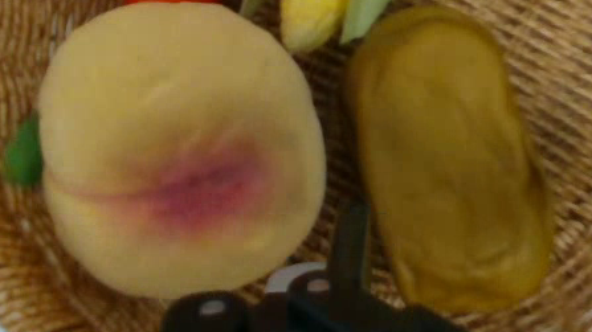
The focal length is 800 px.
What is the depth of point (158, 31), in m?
0.197
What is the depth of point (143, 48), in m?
0.195
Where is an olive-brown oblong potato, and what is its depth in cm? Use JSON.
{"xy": [448, 158], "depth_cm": 24.5}
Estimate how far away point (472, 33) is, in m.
0.251
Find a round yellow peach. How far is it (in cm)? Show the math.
Position in the image: (182, 144)
Endpoints: (42, 157), (323, 143)
Span in pixels = √((323 - 42)² + (157 - 143)²) = 281 px
Real span ≈ 6.7 cm
Depth = focal length × real span / span in pixels = 800 × 6.7 / 281 = 19.1 cm
